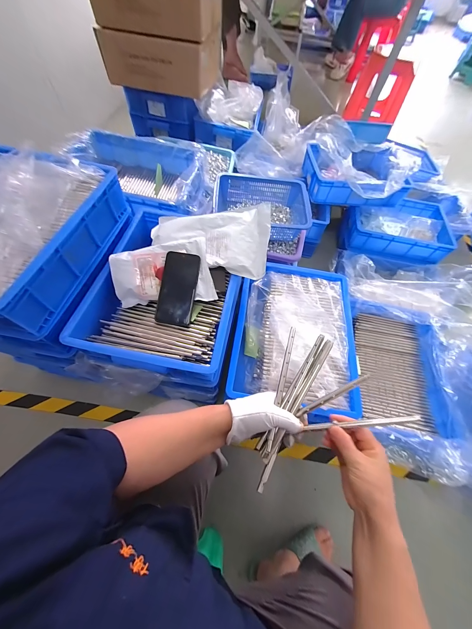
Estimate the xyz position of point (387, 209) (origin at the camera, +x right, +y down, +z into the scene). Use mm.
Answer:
(718, -496, 1103)

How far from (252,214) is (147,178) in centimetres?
52.5

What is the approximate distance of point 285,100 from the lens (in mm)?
1268

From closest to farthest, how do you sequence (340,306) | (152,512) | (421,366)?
(152,512)
(340,306)
(421,366)

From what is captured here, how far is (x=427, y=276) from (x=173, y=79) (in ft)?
4.42

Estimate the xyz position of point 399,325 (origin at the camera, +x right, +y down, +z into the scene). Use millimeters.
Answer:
(565, 40, 804)

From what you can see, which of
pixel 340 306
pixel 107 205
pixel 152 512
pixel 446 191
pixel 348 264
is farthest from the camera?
pixel 446 191

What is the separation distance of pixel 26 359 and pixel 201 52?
1230 millimetres

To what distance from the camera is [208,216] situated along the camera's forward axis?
0.57 meters

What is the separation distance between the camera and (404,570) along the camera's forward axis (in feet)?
0.82

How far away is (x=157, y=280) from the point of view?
517mm

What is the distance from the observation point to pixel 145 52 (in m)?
0.88

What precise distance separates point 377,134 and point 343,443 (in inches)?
49.42

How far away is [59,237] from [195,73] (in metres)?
0.97

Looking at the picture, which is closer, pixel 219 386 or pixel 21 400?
pixel 219 386

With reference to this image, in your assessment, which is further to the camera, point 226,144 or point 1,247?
point 226,144

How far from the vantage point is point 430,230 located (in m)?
1.06

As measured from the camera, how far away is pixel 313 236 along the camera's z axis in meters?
1.05

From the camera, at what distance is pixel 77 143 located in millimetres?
736

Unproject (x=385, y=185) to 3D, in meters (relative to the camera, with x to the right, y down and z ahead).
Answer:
(0.582, -0.504, 0.908)

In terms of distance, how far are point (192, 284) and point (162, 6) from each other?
3.434 feet

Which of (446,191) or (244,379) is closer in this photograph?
(244,379)

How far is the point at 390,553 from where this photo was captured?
258mm
